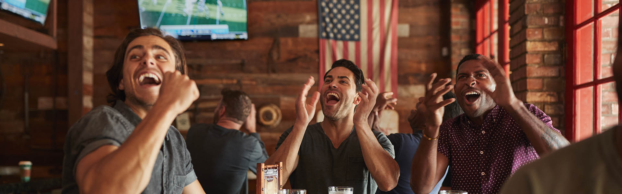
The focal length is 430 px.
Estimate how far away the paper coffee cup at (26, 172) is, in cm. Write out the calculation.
Edge pixels: (25, 160), (25, 182)
True size: about 15.7 cm
Apparent size = 182 - 160 = 22 px
Depth = focal length * true size / apparent size = 430 * 15.7 / 22 = 306.9 cm
